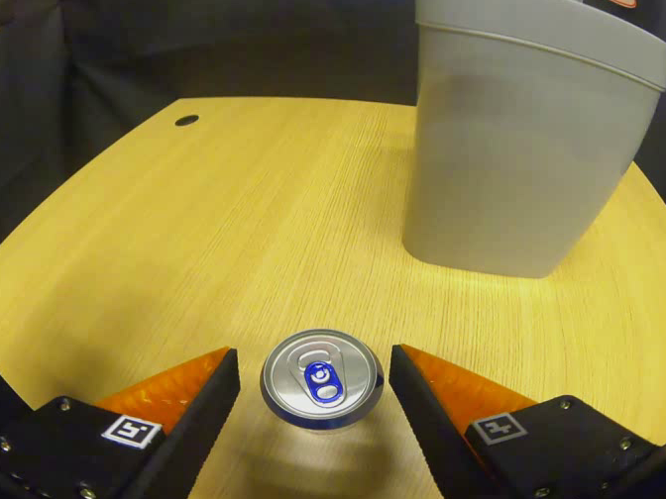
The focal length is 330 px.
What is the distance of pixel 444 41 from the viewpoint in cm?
14.1

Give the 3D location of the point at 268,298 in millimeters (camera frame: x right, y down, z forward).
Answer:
(-59, 52, 280)

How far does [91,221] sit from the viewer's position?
35.0cm

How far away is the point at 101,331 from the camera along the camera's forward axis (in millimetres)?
247

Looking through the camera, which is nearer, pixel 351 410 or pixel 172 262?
pixel 351 410

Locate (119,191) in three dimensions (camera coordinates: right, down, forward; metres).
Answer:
(-0.325, -0.093, 0.391)

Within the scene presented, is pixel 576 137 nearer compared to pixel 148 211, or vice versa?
pixel 576 137

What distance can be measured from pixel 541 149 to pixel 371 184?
0.773 feet

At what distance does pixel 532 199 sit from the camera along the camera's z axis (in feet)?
0.69

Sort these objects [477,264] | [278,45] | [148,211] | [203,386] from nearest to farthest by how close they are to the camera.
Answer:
[203,386] → [477,264] → [148,211] → [278,45]

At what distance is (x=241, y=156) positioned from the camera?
43.5cm

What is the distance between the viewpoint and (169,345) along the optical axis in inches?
9.65

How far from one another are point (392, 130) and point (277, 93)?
0.28 metres

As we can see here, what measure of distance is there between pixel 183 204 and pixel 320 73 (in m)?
0.40

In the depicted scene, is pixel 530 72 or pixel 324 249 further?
pixel 324 249

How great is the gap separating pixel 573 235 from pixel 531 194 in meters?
0.08

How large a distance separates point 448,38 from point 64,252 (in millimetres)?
492

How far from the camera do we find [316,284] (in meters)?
0.29

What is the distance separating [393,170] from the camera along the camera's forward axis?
0.41 meters

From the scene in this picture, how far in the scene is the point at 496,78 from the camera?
14.4 centimetres

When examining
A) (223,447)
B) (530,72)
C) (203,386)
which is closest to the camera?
(203,386)

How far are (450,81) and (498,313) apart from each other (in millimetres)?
227

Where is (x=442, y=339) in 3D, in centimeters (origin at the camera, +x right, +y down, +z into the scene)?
(9.4, 8.9, 25.0)
